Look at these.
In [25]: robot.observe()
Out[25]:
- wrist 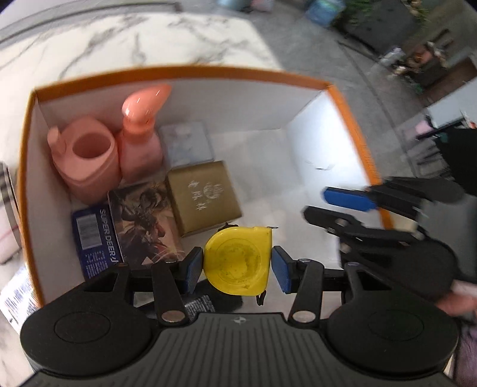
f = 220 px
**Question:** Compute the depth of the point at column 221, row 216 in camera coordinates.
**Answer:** 19.0cm

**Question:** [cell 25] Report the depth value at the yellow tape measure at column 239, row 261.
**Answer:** 14.0cm

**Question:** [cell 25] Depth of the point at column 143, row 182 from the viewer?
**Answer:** 18.9cm

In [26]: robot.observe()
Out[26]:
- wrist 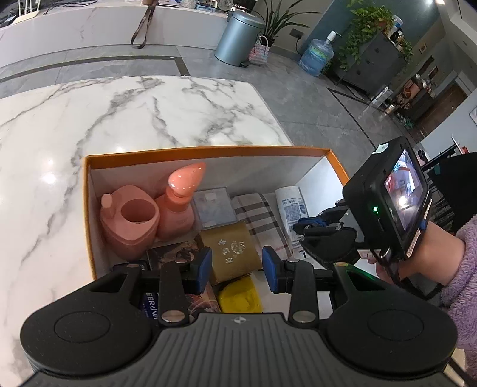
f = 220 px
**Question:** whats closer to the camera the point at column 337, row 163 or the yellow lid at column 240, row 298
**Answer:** the yellow lid at column 240, row 298

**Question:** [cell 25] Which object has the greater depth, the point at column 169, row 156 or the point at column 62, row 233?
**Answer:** the point at column 169, row 156

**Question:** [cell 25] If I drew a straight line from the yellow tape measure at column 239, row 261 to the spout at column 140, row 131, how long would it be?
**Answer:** 11.3cm

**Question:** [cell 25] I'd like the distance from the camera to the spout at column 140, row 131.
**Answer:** 14.2cm

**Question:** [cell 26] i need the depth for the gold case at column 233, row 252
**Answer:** 22.8cm

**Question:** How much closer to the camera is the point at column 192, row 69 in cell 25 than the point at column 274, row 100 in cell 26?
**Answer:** 119.5cm

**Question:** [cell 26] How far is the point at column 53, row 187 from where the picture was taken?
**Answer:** 21.2cm

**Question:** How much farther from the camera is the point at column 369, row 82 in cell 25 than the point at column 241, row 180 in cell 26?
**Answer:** 132.0cm

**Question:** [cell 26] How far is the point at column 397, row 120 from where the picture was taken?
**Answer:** 315.9cm

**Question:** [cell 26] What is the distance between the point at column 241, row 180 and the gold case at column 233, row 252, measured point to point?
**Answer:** 9.2cm

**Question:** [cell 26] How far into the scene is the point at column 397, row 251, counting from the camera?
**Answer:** 13.9cm

